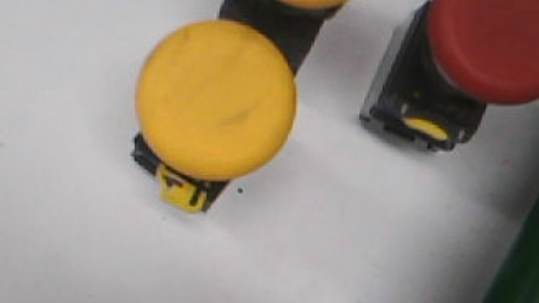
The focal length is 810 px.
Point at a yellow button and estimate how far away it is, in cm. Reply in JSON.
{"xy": [217, 85], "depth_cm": 19.0}
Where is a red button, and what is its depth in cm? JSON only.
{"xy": [504, 27], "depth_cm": 19.8}
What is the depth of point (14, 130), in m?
0.259
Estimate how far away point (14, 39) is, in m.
0.261
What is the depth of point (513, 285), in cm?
20.4
